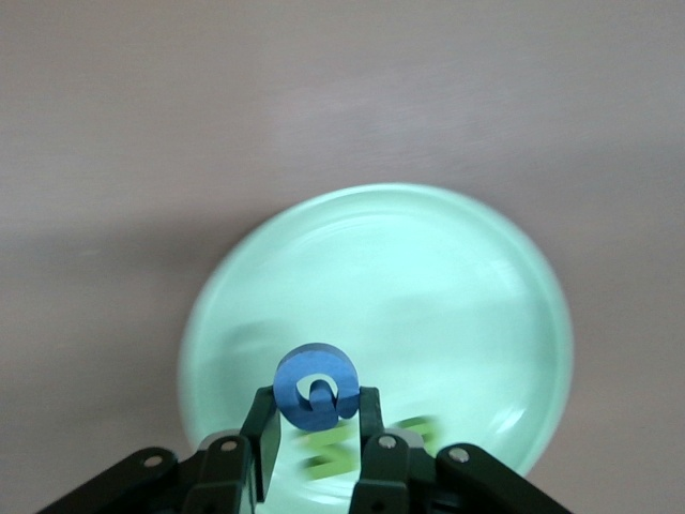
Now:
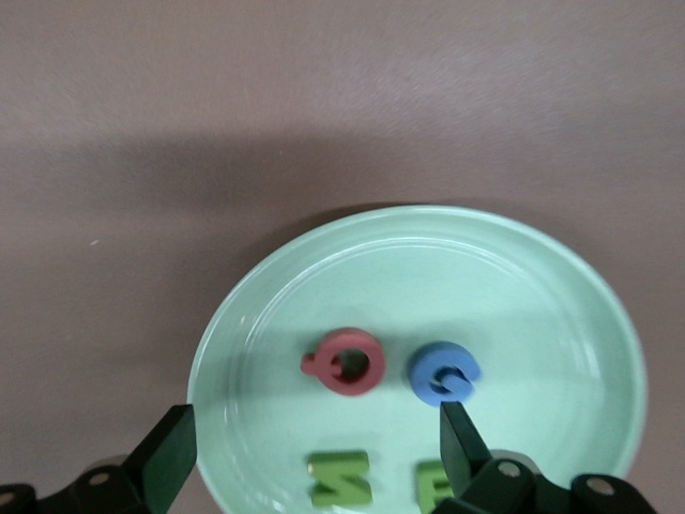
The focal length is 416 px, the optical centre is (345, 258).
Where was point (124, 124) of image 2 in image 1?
[117, 147]
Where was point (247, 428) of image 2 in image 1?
[241, 409]
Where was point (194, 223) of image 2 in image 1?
[181, 225]
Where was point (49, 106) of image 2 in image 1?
[51, 136]
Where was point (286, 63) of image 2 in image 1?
[251, 89]
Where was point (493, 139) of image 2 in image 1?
[420, 135]
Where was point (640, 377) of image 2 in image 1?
[561, 309]
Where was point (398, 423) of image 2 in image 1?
hidden
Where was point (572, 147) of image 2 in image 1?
[480, 136]
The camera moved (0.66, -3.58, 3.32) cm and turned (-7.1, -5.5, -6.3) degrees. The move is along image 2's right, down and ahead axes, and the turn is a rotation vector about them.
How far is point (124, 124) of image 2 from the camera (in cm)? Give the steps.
Match in image 1: (117, 147)
Lens distortion: small
Without the rotation = (117, 147) rotated by (7.1, 5.5, 6.3) degrees = (174, 74)
Disparity in x = 174 - 124 = 50 px
Pixels from centre = 174 - 345 = -171 px
Depth = (focal length × move right - pixels from centre × move ahead) / disparity = (416 × 0.66 - (-171) × 3.32) / 50 = (274.56 - (-567.72)) / 50 = 842.28 / 50 = 16.8 cm
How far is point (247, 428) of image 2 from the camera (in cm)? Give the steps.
Match in image 1: (241, 409)
Lens distortion: small
Without the rotation = (241, 409) rotated by (7.1, 5.5, 6.3) degrees = (273, 341)
Disparity in y = 341 - 428 = -87 px
Pixels from centre = 341 - 258 = 83 px
Depth = (focal length × move down - pixels from centre × move ahead) / disparity = (416 × (-3.58) - 83 × 3.32) / (-87) = (-1489.28 - 275.56) / (-87) = -1764.84 / (-87) = 20.3 cm
